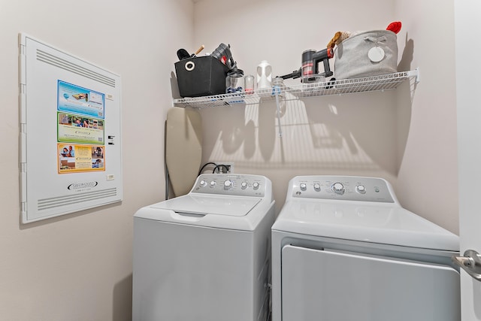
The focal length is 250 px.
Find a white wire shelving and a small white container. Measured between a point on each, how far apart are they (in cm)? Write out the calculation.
White wire shelving: pixel (304, 89), depth ≈ 138.2 cm
Small white container: pixel (264, 75), depth ≈ 150.6 cm
Offset across the image ≈ 24.3 cm
Depth offset = 150.6 - 138.2 = 12.4 cm
Straight-line distance = √(offset across the image² + depth offset²) = √(24.3² + 12.4²) = 27.3 cm
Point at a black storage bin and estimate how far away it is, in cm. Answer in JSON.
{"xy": [201, 77], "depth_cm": 147.3}
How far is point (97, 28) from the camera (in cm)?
112.3
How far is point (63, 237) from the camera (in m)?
1.004
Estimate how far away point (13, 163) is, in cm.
87.7
